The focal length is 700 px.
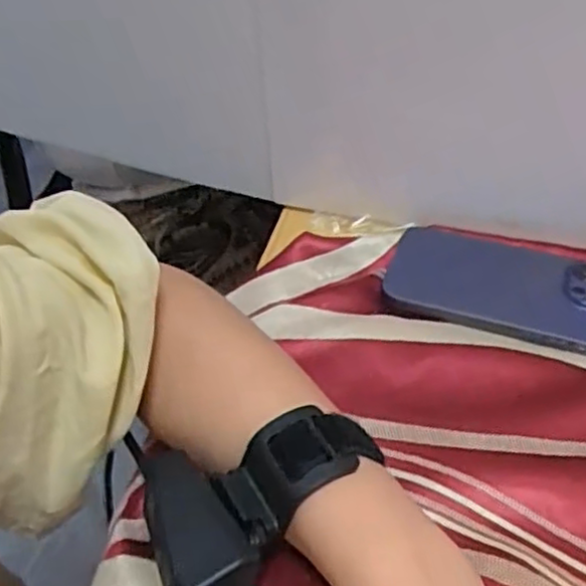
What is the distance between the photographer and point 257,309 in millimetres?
402

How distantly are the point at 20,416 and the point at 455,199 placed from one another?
305 millimetres

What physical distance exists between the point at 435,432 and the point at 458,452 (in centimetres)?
1.5

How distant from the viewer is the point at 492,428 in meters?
0.341

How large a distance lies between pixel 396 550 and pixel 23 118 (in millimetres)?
386

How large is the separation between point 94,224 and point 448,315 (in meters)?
0.201

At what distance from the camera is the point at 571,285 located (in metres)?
0.405

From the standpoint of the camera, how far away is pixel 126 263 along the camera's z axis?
297mm

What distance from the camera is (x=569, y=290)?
0.403 m

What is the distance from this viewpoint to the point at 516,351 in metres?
0.381

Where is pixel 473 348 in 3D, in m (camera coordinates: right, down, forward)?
(0.100, 0.030, 0.382)

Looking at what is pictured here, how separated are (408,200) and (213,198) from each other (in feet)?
1.075

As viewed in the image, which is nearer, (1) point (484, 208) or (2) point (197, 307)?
(2) point (197, 307)

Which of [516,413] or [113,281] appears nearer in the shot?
[113,281]

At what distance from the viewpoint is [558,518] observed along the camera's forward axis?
308mm

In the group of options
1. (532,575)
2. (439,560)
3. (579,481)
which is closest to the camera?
(439,560)

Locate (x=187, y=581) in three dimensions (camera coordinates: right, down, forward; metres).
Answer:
(-0.038, 0.103, 0.250)

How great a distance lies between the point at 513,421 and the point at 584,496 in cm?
4.7

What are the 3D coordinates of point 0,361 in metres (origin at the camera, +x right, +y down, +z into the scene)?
(-0.108, 0.025, 0.261)

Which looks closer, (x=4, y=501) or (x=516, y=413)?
(x=4, y=501)

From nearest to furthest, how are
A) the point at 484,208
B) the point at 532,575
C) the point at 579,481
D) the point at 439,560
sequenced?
the point at 439,560 < the point at 532,575 < the point at 579,481 < the point at 484,208

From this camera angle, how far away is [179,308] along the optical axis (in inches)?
13.20

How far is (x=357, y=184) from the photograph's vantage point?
0.460 meters
